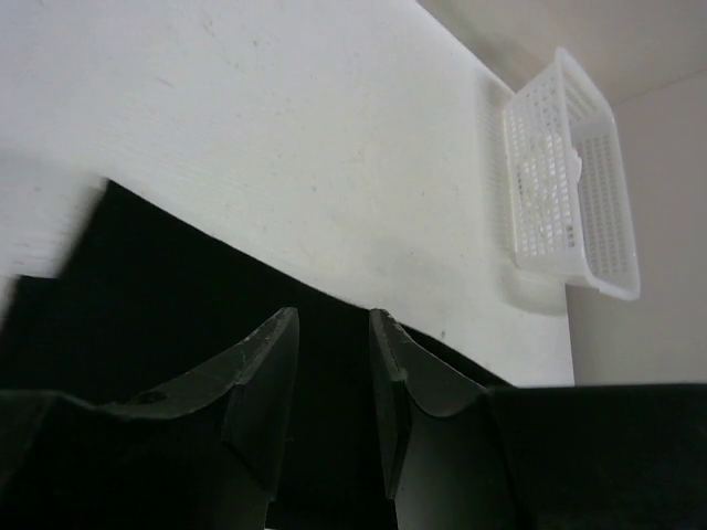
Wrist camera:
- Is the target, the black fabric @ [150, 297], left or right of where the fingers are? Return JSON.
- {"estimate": "left"}
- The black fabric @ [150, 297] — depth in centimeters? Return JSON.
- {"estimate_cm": 26.6}
